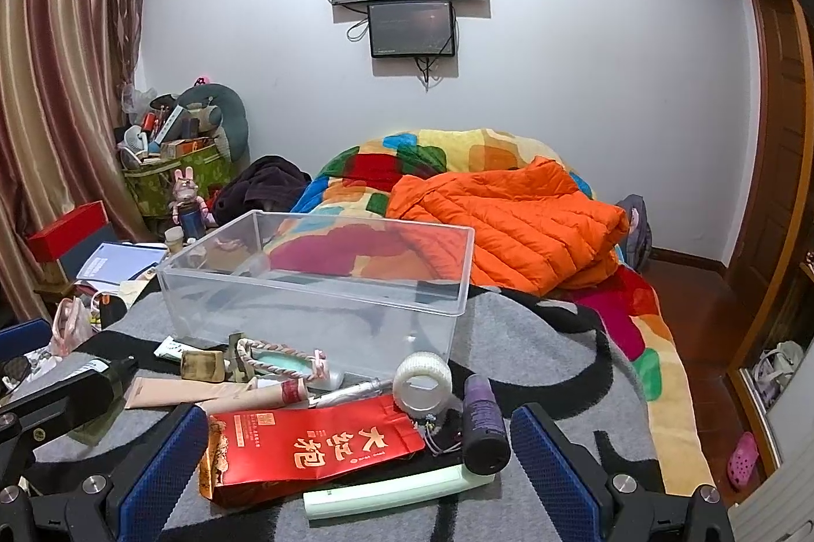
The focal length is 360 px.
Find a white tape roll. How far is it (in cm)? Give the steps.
Pixel: (421, 386)
Endpoints: (413, 353), (429, 414)
Size in pixels = sqrt((429 - 413)^2 + (414 - 353)^2) = 63 px
True size ≈ 4.1 cm
Depth = focal length * true size / size in pixels = 360 * 4.1 / 63 = 23.4 cm
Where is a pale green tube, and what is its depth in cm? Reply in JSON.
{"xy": [380, 496], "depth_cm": 16.8}
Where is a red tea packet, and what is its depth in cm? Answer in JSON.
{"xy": [267, 454], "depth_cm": 18.2}
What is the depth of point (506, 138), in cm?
85.3
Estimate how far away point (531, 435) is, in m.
0.093
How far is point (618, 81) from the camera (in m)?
1.130
